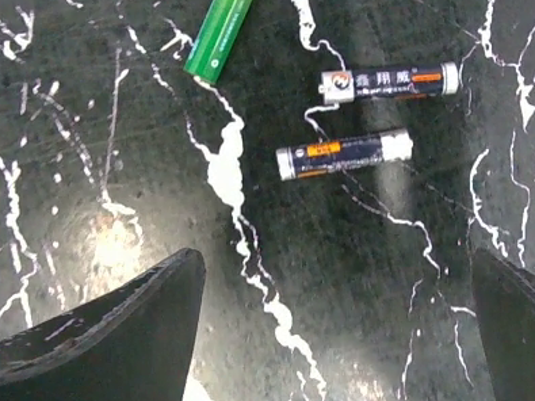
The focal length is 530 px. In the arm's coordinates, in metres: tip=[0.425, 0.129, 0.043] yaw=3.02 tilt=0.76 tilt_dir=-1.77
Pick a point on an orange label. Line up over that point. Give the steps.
Orange label: at (320, 149)
Going straight down, the gripper lands at: (334, 243)
Gap right in the picture: about -0.005 m
Gap up in the picture: about 0.032 m
Picture right, in the arm's axes = (cos(yaw), sin(yaw)) = (cos(3.02), sin(3.02)) = (-0.993, 0.121)
Picture up, in the arm's axes = (-sin(yaw), cos(yaw)) = (-0.121, -0.993)
Move = gap right * picture right + gap up * picture up = -0.005 * (-0.993, 0.121) + 0.032 * (-0.121, -0.993) = (0.001, -0.032) m
Goal = tip + move = (0.425, 0.129) + (0.001, -0.032) = (0.426, 0.097) m
Length of the move = sqrt(0.001^2 + (-0.032)^2) = 0.032 m
Lined up before the move (within 0.02 m)? 0.032 >= 0.02, so no
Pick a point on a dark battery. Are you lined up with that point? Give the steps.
Dark battery: at (440, 79)
Going straight down, the gripper lands at: (334, 243)
Gap right in the picture: about 0.033 m
Gap up in the picture: about 0.053 m
Picture right, in the arm's axes = (cos(yaw), sin(yaw)) = (cos(3.02), sin(3.02)) = (-0.993, 0.121)
Picture up, in the arm's axes = (-sin(yaw), cos(yaw)) = (-0.121, -0.993)
Move = gap right * picture right + gap up * picture up = 0.033 * (-0.993, 0.121) + 0.053 * (-0.121, -0.993) = (-0.039, -0.049) m
Goal = tip + move = (0.425, 0.129) + (-0.039, -0.049) = (0.386, 0.080) m
Length of the move = sqrt((-0.039)^2 + (-0.049)^2) = 0.063 m
Lined up (within 0.02 m)? 0.063 >= 0.02, so no
